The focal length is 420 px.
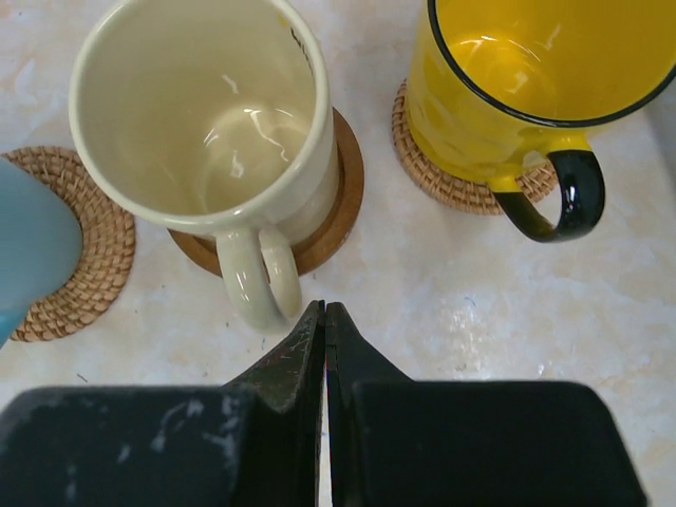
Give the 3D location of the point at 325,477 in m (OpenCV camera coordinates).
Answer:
(-0.003, 0.057, 0.105)

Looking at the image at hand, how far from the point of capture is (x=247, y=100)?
0.194 metres

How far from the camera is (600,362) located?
0.696ft

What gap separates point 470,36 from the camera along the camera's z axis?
0.206 metres

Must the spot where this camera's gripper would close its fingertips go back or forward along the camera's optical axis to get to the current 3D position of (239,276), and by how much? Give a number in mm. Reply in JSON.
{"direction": "back", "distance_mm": 18}

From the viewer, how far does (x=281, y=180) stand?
4.77 inches

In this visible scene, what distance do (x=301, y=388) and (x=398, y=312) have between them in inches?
5.76

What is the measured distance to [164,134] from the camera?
0.541ft

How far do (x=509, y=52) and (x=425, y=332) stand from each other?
0.493ft

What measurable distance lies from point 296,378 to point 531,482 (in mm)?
58

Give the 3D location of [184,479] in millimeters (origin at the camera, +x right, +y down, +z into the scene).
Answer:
(-11, 16, 29)

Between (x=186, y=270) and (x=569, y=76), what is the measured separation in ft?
0.702

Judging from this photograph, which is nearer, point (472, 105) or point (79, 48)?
point (472, 105)

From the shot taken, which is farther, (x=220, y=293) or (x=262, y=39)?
(x=220, y=293)

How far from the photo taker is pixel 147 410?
33 millimetres

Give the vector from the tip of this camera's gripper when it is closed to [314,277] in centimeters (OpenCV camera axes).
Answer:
(-0.9, -0.9, 7.2)

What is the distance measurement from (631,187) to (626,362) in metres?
0.093

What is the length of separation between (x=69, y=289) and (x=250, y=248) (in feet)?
0.475

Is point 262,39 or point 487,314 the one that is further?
point 487,314

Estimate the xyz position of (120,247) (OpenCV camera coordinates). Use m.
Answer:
(-0.116, -0.005, 0.220)

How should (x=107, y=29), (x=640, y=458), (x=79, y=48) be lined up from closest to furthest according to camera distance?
(x=107, y=29)
(x=640, y=458)
(x=79, y=48)

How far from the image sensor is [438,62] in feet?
0.455

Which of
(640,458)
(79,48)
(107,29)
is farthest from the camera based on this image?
(79,48)

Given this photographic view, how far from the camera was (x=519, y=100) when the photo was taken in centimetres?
21.1

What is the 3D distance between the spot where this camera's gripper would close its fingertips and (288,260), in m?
0.048

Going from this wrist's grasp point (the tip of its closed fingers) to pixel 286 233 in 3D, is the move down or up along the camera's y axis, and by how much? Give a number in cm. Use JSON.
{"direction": "up", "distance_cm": 3.0}

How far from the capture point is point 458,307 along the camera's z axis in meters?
0.217
